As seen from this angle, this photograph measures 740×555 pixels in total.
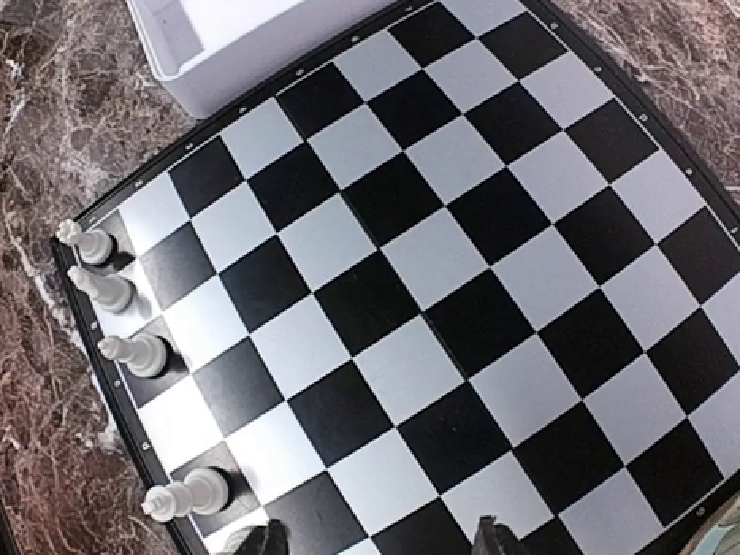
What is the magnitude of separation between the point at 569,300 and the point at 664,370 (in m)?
0.048

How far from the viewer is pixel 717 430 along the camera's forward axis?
17.8cm

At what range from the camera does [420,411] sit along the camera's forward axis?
201 millimetres

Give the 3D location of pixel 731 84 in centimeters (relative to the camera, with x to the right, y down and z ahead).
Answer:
(18.8, -10.0, 22.7)

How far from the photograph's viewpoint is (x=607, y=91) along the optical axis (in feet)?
0.724

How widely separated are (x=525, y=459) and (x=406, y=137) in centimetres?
14.2

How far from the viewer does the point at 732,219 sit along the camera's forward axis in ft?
0.646

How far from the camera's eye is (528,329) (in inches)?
7.94

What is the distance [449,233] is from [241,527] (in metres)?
0.146

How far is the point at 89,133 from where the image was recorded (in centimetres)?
28.7

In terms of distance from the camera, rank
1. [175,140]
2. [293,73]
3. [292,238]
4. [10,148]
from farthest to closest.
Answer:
1. [10,148]
2. [175,140]
3. [293,73]
4. [292,238]

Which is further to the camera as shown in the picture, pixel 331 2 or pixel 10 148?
pixel 10 148

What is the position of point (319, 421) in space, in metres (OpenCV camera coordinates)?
(-0.020, 0.056, 0.206)

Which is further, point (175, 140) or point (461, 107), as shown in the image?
point (175, 140)

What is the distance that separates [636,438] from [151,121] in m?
0.285

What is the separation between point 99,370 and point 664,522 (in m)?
0.251

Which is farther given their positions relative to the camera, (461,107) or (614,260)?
(461,107)

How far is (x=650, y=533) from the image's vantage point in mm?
173

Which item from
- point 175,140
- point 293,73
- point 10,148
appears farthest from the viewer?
point 10,148

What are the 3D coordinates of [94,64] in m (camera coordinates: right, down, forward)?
(-0.179, -0.138, 0.303)

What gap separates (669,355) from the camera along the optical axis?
189 mm

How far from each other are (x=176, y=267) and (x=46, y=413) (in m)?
0.114

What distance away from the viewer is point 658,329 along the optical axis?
0.192 meters
